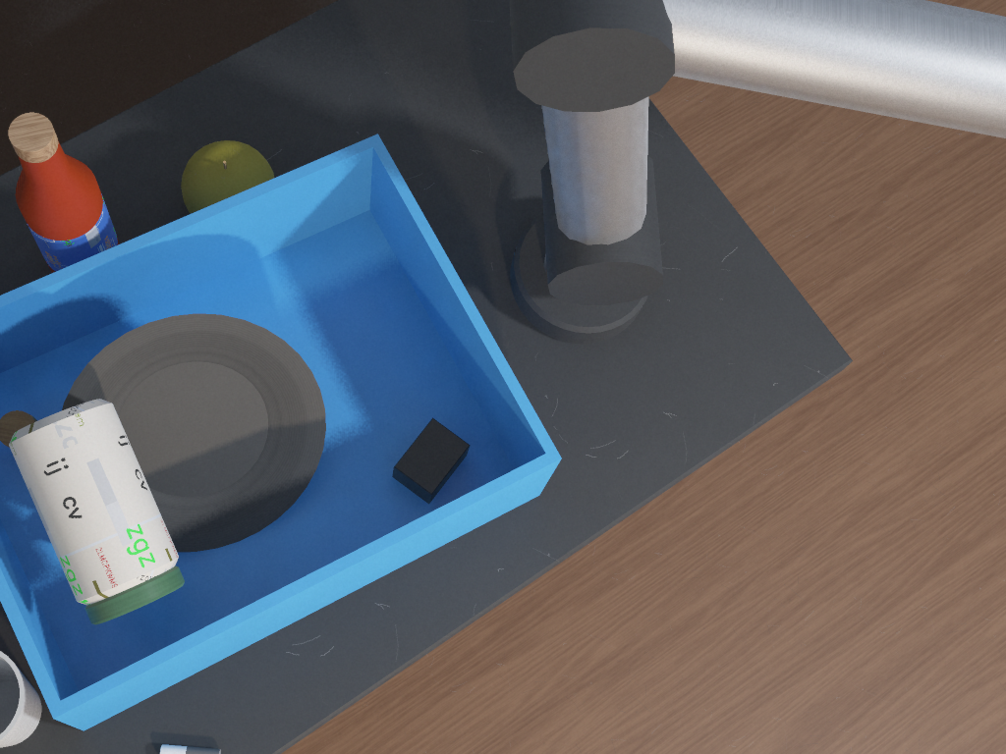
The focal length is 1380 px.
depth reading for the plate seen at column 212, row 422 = 1.061 meters
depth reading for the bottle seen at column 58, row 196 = 0.999 meters
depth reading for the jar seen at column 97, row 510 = 0.940 meters
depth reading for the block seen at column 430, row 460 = 1.103 meters
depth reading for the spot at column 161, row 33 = 1.526 meters
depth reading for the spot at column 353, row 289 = 1.178 meters
